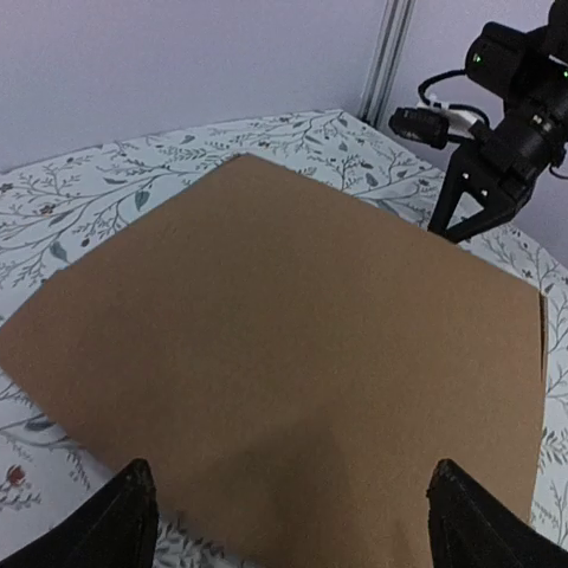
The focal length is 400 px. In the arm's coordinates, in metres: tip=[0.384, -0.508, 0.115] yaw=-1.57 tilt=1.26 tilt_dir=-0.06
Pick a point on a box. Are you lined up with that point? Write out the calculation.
Box: pixel (272, 340)
Where the gripper would land, going straight down: (248, 549)
Gap right in the image ≈ 0.009 m
Gap up in the image ≈ 0.138 m
Image right, in the arm's axes = (cos(yaw), sin(yaw)) = (cos(-1.57), sin(-1.57)) = (0.001, -1.000)
Image up, in the arm's axes = (-sin(yaw), cos(yaw)) = (1.000, 0.001)
Move = gap right × image right + gap up × image up = 0.009 × (0.001, -1.000) + 0.138 × (1.000, 0.001) = (0.138, -0.009) m
Target = tip + move = (0.384, -0.508) + (0.138, -0.009) = (0.522, -0.517) m
Distance to move = √(0.138² + (-0.009)²) = 0.138 m
Lined up (within 0.02 m)? 0.138 ≥ 0.02, so no
